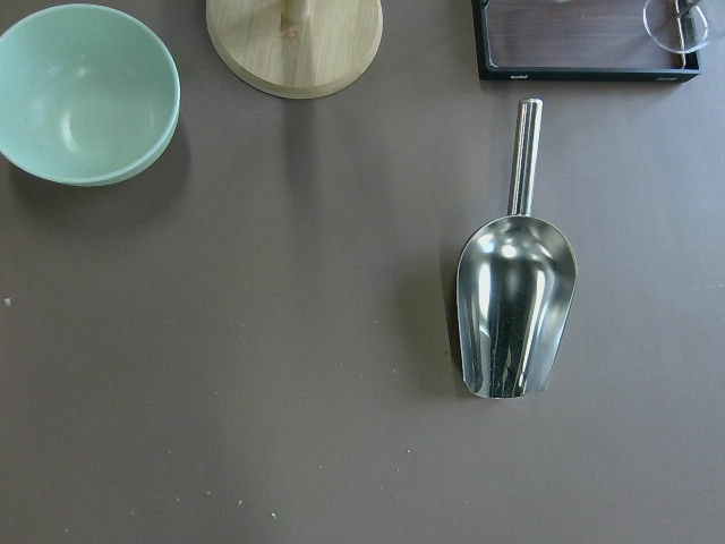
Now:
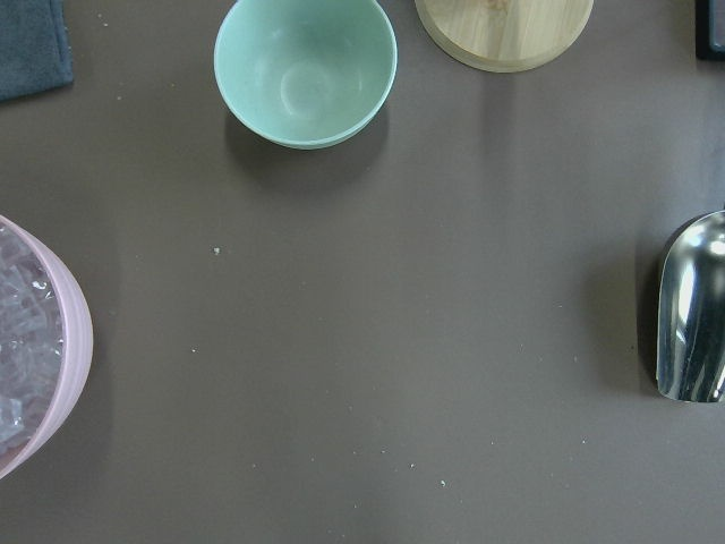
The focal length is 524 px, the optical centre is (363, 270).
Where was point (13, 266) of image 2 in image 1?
out of view
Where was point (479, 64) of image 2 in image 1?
[277, 91]
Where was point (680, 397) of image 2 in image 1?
[491, 394]
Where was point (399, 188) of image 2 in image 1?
[206, 219]
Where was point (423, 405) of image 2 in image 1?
[247, 437]
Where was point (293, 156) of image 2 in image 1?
[89, 194]
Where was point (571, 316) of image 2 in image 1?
[386, 329]
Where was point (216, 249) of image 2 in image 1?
[7, 300]
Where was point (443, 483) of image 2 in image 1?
[274, 516]
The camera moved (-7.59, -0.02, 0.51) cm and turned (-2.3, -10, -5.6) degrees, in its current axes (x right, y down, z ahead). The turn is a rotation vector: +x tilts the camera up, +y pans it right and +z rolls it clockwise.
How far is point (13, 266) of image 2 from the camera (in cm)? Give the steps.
In image 1: out of view, so can't triangulate
Estimated depth ≈ 36.3 cm
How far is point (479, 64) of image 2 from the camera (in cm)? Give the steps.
In image 1: (277, 91)
Lens distortion: small
With the camera's turn undone = (277, 91) rotated by (2.3, 10, 5.6) degrees = (387, 66)
Shift in x = 387 − 479 = -92 px
Pixels from centre = 387 − 363 = 24 px
Depth = (focal length × move right − pixels from centre × move ahead) / shift = (524 × (-7.59) − 24 × 0.51) / (-92) = (-3977.16 − 12.24) / (-92) = -3989.4 / (-92) = 43.4 cm
